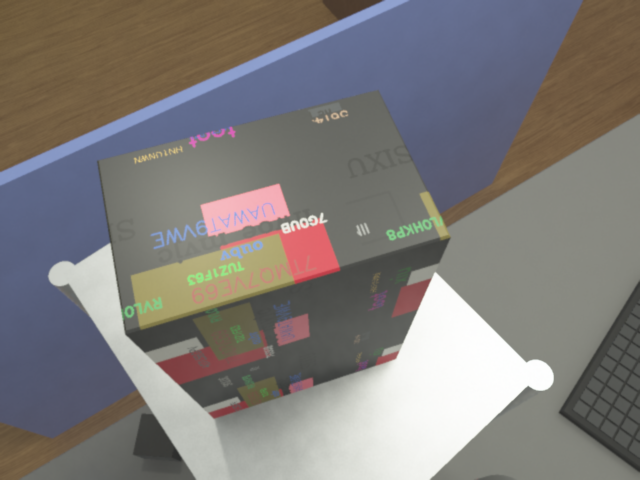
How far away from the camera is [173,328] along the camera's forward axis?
0.553ft

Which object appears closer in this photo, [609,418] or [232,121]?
[609,418]

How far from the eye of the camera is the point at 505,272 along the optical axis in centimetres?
80.5

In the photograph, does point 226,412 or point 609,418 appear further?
point 609,418

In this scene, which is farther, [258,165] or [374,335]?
[374,335]

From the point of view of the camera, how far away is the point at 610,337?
744 mm

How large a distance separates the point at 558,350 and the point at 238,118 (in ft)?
1.886

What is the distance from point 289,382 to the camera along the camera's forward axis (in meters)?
0.275

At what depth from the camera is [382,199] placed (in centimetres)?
18.1

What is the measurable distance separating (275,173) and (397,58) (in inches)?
32.51

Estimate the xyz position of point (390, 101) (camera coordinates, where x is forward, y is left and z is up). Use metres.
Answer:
(1.040, -0.135, 0.265)

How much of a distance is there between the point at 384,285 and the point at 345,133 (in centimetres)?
5.6

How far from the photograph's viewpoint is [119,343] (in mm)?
312

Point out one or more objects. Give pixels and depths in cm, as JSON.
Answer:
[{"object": "block", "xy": [154, 441], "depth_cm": 65.3}]

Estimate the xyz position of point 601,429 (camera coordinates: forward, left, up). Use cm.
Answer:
(68.6, -35.5, -23.9)

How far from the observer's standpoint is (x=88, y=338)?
1.111m

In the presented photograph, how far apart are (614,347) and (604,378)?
0.157 ft

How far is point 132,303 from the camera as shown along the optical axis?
165 millimetres
